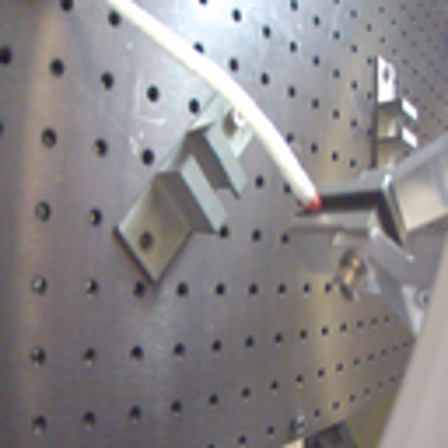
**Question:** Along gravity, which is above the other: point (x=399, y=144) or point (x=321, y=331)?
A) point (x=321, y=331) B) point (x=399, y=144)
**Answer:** B

